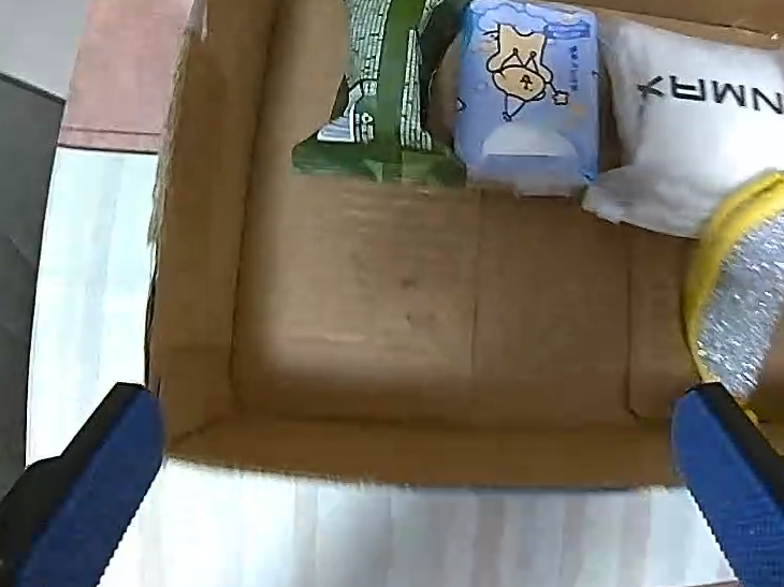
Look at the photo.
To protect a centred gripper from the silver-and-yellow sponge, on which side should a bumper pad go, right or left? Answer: right
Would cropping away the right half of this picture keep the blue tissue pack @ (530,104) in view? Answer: no
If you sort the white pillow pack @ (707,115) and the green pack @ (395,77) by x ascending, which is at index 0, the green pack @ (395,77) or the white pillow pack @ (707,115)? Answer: the green pack
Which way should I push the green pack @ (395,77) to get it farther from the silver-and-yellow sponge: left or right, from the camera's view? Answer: left
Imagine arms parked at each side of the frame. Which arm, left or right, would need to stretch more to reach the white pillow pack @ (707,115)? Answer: left
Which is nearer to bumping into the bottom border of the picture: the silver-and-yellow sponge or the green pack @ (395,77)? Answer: the silver-and-yellow sponge
